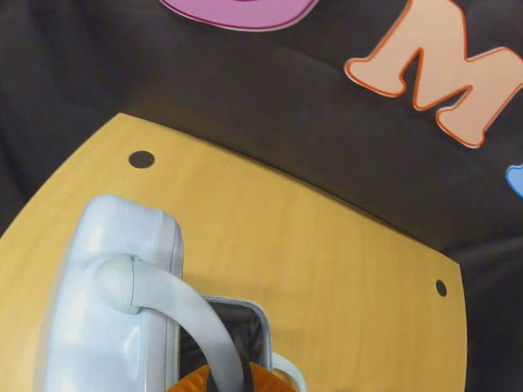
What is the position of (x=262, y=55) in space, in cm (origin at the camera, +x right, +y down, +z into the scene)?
(0.7, -28.5, 46.4)

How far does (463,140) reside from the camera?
491 mm

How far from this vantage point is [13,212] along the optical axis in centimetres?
73.4

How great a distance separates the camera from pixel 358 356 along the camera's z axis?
46.1 cm

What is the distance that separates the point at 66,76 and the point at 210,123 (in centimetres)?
38.5

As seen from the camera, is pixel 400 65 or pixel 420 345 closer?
pixel 400 65

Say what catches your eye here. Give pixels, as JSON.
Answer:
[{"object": "light-blue suitcase", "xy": [101, 344]}]

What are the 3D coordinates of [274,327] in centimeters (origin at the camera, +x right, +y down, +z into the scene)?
(2.7, 25.1, 44.4)

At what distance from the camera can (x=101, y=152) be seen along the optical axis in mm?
548

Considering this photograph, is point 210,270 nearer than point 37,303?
No

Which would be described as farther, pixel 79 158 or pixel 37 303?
pixel 79 158

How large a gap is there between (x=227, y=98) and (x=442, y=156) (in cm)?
46.6

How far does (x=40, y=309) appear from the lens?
305 millimetres

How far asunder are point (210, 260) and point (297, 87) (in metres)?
0.389

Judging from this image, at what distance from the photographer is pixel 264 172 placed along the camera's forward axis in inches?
26.94

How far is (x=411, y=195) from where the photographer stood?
64.1cm

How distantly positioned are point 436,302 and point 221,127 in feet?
2.430

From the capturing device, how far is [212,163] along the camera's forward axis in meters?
0.640
